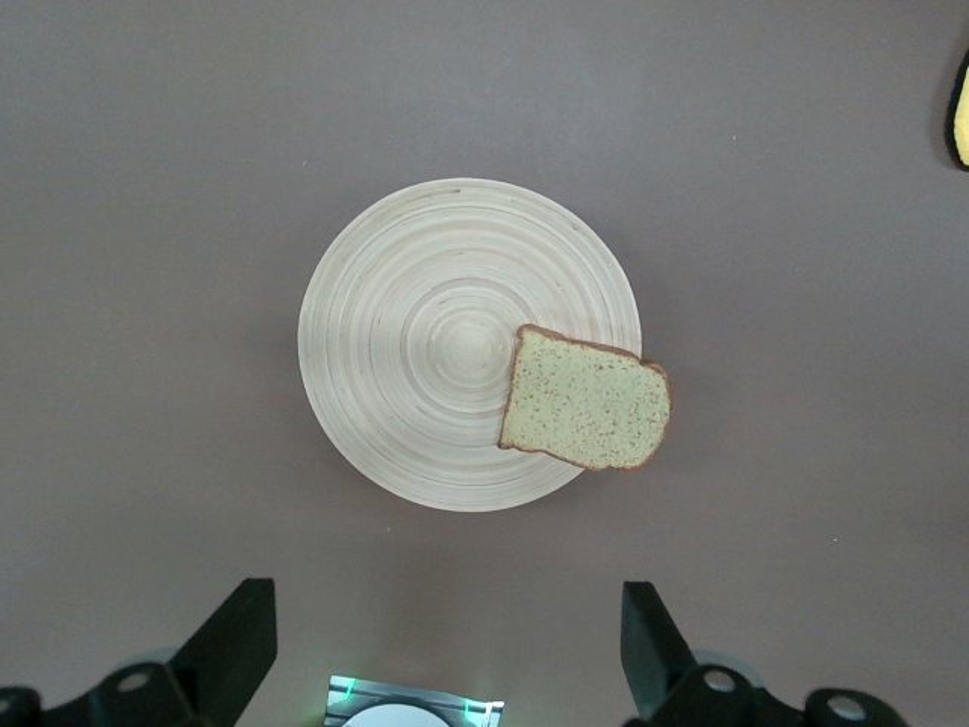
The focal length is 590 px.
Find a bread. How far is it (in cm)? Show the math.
Pixel: (586, 405)
Endpoints: (512, 385), (667, 423)
Apparent size = √((667 - 512)² + (423 - 385)²) = 160 px
True size ≈ 13.8 cm
Distance from the camera = focal length · true size / apparent size = 590 · 13.8 / 160 = 50.9 cm
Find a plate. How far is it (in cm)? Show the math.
Pixel: (421, 294)
Endpoints: (388, 490), (536, 194)
Apparent size = √((536 - 388)² + (490 - 194)²) = 331 px
True size ≈ 29.7 cm
Distance from the camera = focal length · true size / apparent size = 590 · 29.7 / 331 = 52.9 cm
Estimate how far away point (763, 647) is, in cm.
63.6
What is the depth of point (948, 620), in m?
0.624
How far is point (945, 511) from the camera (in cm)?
59.0
